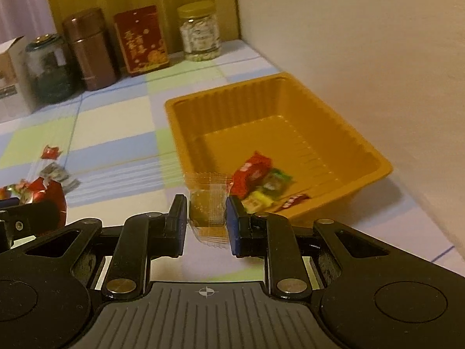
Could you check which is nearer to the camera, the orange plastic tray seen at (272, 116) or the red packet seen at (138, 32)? the orange plastic tray
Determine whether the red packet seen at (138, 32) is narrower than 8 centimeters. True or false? false
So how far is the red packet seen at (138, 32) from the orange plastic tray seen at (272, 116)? approx. 386 millimeters
